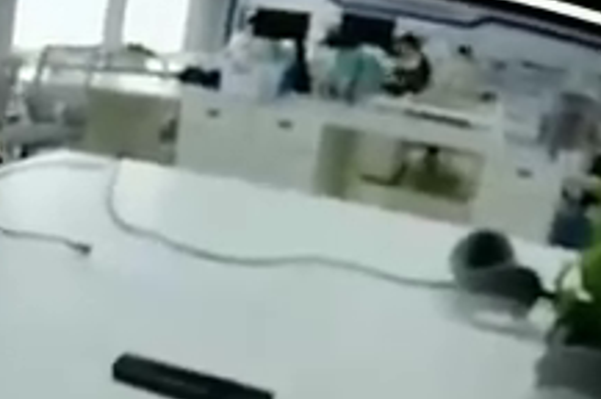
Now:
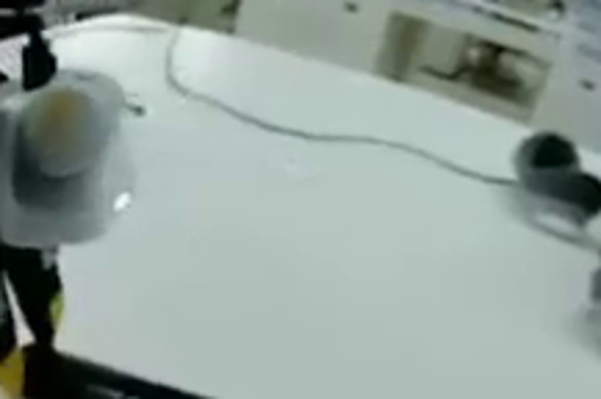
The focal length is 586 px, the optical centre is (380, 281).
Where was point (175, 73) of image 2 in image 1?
[118, 209]
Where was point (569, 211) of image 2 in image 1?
[508, 305]
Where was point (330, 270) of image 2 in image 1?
[279, 393]
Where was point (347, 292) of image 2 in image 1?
out of view
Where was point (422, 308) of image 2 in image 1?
out of view
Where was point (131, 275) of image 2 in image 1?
out of view
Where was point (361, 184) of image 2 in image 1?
[303, 305]
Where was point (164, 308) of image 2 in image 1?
out of view
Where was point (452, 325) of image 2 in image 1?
out of view
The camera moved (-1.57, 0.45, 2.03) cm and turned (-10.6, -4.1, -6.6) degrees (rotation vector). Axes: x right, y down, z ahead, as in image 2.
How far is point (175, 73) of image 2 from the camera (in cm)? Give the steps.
Same point in image 1: (118, 209)
Lens distortion: too large to triangulate
Depth ≈ 88.3 cm
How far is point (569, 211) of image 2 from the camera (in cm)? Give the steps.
Same point in image 1: (508, 305)
Lens distortion: too large to triangulate
Depth ≈ 70.4 cm
